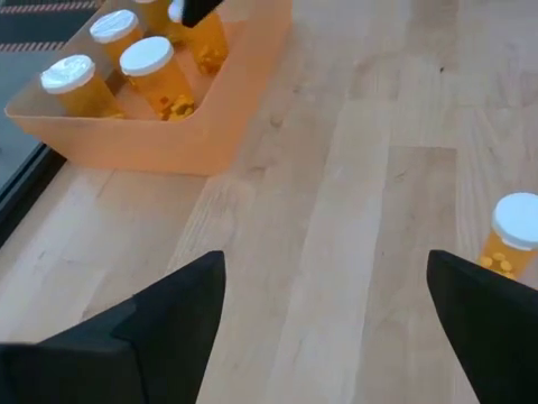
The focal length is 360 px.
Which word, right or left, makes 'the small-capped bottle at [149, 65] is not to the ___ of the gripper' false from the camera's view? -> left
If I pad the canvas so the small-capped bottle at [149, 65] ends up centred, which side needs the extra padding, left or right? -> left
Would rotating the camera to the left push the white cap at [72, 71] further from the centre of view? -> no
